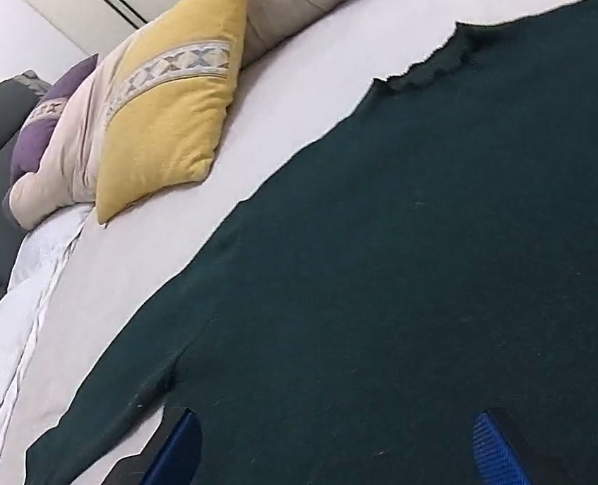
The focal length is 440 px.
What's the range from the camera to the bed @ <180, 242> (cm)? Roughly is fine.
About 44 cm.
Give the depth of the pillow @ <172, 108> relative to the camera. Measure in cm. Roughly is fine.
About 54 cm.
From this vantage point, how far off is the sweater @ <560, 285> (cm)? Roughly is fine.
About 13 cm.
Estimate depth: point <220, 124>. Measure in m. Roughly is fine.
About 0.56 m.
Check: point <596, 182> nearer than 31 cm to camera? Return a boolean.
True
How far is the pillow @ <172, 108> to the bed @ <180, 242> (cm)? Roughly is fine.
About 21 cm.
